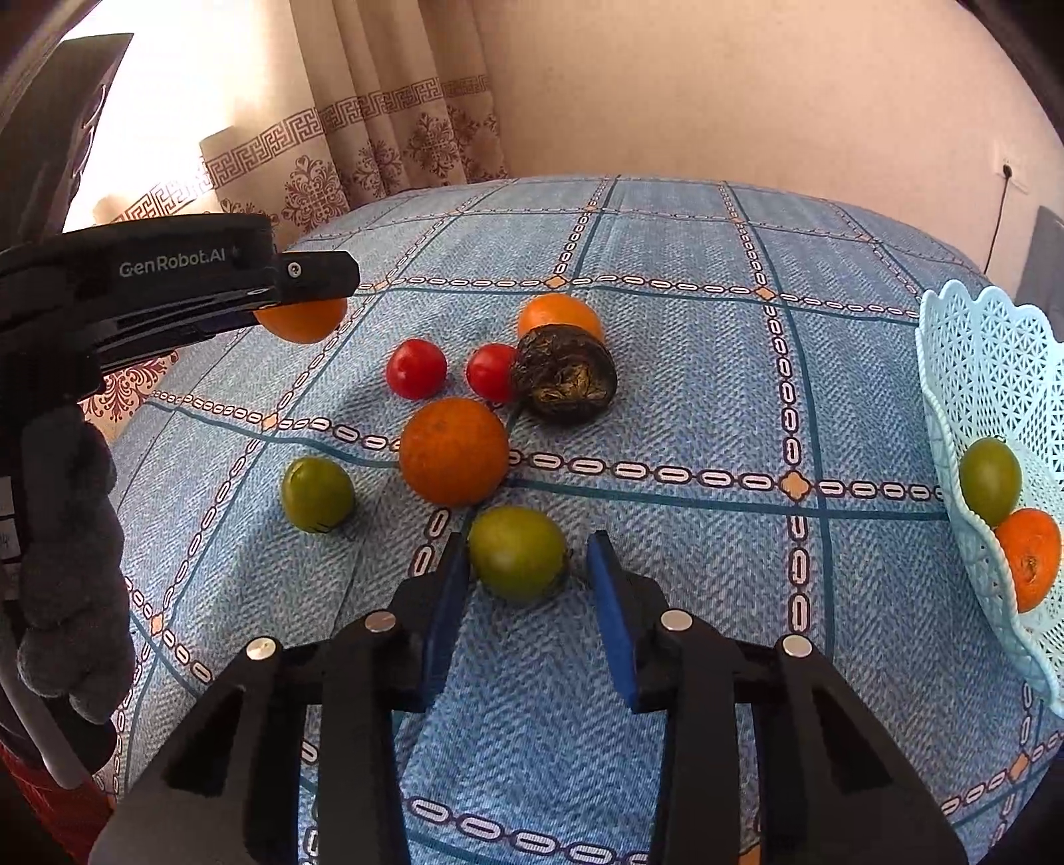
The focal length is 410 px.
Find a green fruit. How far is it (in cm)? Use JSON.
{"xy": [517, 553], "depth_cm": 10.9}
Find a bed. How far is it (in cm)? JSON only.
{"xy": [665, 253], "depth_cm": 24.0}
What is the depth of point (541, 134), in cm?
87.4
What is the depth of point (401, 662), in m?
0.071
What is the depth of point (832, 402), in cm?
14.6
